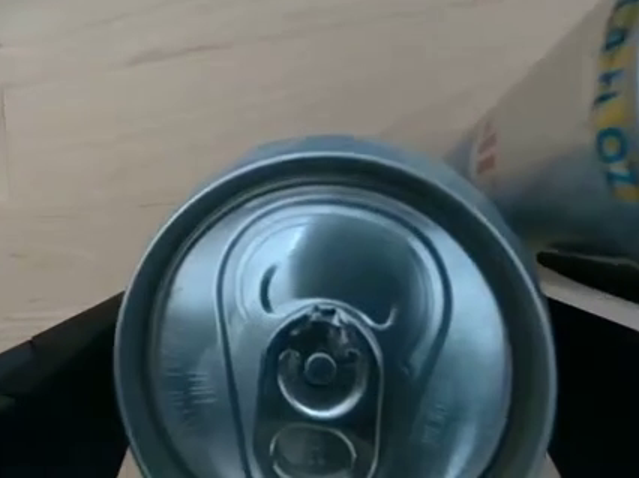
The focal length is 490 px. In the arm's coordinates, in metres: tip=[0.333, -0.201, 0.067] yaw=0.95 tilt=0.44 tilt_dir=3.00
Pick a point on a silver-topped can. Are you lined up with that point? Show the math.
Silver-topped can: pixel (333, 337)
Where the gripper would land: (331, 292)
Offset right in the image ~ 0.005 m
Offset up in the image ~ -0.002 m
Image right, in the arm's axes = (cos(yaw), sin(yaw)) = (cos(0.95), sin(0.95)) = (0.582, 0.813)
Image up, in the arm's axes = (-sin(yaw), cos(yaw)) = (-0.813, 0.582)
Move = offset right * image right + offset up * image up = 0.005 * (0.582, 0.813) + (-0.002) * (-0.813, 0.582) = (0.005, 0.003) m
Target = tip + move = (0.333, -0.201) + (0.005, 0.003) = (0.338, -0.198) m
Distance to move = sqrt(0.005**2 + 0.003**2) = 0.006 m
Lined up (within 0.02 m)? 0.006 < 0.02, so yes
